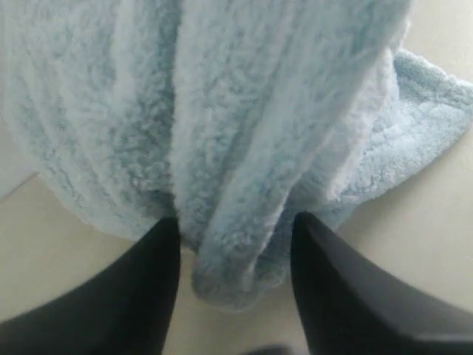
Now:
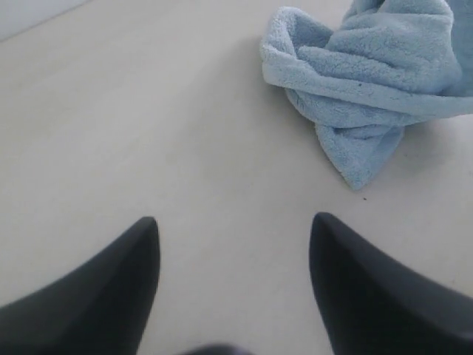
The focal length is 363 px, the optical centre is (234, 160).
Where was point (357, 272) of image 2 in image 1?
on the gripper
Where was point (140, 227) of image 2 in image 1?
on the gripper
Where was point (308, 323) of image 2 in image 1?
out of view
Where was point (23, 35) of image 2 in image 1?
[21, 190]
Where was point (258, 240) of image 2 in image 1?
out of view
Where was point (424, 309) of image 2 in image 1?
on the gripper
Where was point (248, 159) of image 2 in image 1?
out of view
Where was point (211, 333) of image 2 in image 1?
out of view
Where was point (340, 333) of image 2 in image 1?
on the gripper
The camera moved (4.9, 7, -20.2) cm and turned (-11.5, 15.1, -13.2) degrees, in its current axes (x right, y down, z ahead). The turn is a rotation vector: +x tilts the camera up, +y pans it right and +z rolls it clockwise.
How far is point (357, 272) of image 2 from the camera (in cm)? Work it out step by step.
Match in image 1: it moves with the camera, so can't triangulate
Depth ≈ 8.4 cm
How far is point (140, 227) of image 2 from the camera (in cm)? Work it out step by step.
Match in image 1: it moves with the camera, so can't triangulate
Depth ≈ 10.4 cm
